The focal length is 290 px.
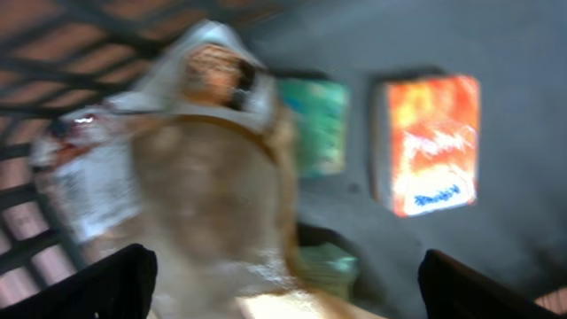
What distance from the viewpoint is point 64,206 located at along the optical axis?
0.481 feet

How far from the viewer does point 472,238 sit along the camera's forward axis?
0.659 ft

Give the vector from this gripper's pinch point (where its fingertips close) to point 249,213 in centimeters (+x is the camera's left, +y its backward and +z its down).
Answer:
(1.4, -2.9, -1.1)

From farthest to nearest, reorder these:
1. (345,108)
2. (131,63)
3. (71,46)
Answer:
(345,108)
(131,63)
(71,46)

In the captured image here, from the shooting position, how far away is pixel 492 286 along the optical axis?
2.68 inches

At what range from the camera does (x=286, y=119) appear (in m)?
0.14

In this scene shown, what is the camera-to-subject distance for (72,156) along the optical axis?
0.474ft

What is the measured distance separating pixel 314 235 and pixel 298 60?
0.11 metres

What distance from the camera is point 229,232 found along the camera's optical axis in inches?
4.92

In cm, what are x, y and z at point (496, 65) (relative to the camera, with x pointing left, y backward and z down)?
(-13.5, -18.2, -6.1)

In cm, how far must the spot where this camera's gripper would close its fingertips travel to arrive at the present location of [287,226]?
3.2

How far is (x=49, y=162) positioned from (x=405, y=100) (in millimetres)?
194

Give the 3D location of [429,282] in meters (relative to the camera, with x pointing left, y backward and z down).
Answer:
(-0.046, -0.090, 0.038)

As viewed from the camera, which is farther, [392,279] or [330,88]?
[392,279]

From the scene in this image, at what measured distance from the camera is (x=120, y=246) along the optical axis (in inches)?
5.50

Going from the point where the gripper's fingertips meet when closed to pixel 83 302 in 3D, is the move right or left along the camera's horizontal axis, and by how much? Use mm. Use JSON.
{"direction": "left", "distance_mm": 46}

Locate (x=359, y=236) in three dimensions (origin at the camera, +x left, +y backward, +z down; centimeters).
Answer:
(-5.1, -19.7, 5.2)

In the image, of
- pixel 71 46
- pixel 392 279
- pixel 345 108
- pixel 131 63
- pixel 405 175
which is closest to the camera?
pixel 71 46

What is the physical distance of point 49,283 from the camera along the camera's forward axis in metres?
0.16

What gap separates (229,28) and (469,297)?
5.97 inches

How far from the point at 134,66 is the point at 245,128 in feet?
0.23

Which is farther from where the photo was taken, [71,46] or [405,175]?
[405,175]

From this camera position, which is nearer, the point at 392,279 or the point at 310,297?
the point at 310,297

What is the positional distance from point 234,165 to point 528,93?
196mm

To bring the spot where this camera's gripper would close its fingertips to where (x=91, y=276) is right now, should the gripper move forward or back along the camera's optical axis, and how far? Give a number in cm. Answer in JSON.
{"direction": "back", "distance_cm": 2.5}

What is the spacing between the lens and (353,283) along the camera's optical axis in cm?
20.3

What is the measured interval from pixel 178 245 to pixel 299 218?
0.279 ft
